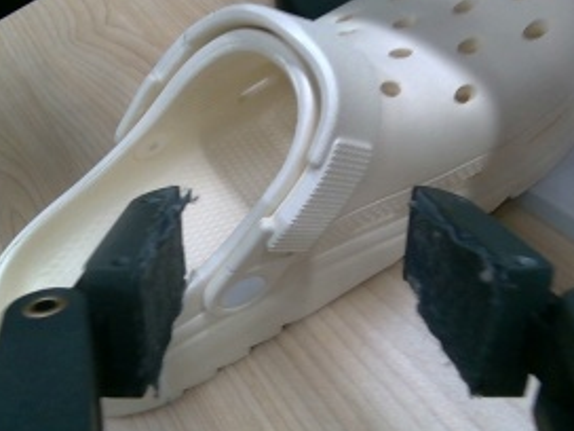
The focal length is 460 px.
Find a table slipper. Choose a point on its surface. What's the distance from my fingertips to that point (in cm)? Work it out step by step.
Where the fingertips would meet: pixel (294, 231), depth ≈ 11.2 cm
Table slipper: pixel (313, 159), depth ≈ 13.2 cm
Ahead = object depth - fingertip depth = 13.2 - 11.2 = 2.0 cm
Right of the fingertips ≈ 0.7 cm
Down from the fingertips ≈ -1.9 cm
Distance = √(ahead² + right² + down²) = √(2.0² + 0.7² + (-1.9)²) = 2.8 cm
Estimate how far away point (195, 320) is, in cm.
15.7
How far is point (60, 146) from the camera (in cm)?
28.1
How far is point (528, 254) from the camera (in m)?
0.07
